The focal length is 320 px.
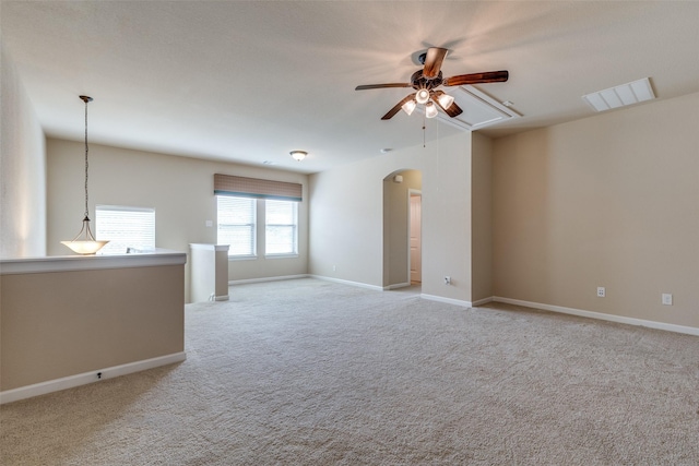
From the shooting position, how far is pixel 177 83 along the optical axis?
10.2 ft

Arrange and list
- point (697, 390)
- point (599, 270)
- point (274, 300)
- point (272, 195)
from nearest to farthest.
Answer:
point (697, 390) < point (599, 270) < point (274, 300) < point (272, 195)

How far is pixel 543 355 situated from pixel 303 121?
12.1ft

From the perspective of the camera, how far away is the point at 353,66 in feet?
9.16

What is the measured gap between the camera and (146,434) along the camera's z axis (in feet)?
5.83

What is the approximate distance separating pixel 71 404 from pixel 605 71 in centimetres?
488

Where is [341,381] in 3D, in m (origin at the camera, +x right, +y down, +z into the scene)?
(-0.06, 1.10, 2.40)

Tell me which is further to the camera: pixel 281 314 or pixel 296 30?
pixel 281 314

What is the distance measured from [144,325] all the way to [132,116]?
2.77m

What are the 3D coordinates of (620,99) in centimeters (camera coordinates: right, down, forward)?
(295, -145, 352)

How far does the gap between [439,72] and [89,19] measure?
2.53 metres

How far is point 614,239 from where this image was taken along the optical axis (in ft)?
13.0

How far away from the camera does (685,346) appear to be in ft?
10.1

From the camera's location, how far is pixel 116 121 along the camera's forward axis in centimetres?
420

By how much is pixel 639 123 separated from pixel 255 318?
5188 millimetres

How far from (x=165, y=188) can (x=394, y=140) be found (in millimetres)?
4232

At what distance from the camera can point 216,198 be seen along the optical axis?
6586mm

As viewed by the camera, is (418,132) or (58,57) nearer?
(58,57)

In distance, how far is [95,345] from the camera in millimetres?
2414

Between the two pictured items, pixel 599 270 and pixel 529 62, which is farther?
pixel 599 270

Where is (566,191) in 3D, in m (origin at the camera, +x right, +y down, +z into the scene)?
(2.92, -0.56, 4.36)

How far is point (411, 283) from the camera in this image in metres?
7.05

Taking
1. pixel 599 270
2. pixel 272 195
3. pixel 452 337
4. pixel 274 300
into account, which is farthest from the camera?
pixel 272 195
